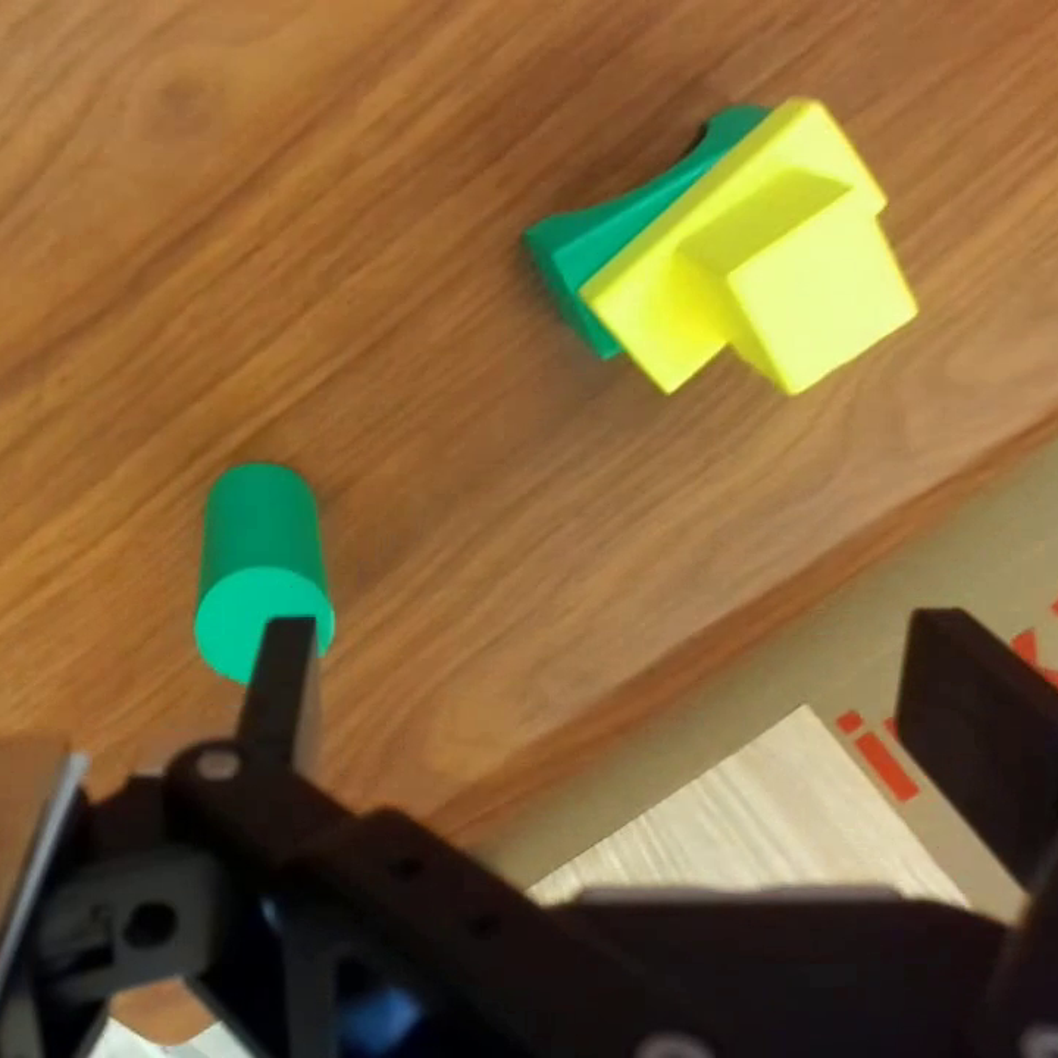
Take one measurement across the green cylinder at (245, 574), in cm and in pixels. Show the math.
Real size ≈ 2.7 cm
Endpoints: (199, 582), (323, 561)
Apparent size = √((323 − 199)² + (582 − 561)²) = 126 px
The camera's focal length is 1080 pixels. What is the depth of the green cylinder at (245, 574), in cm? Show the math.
Distance from the camera = focal length × real size ÷ apparent size = 1080 × 2.7 ÷ 126 = 23.1 cm
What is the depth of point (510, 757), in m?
0.33
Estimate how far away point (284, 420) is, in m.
0.27
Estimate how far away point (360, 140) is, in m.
0.25
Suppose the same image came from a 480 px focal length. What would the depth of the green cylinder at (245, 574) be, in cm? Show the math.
Distance from the camera = focal length × real size ÷ apparent size = 480 × 2.7 ÷ 126 = 10.3 cm
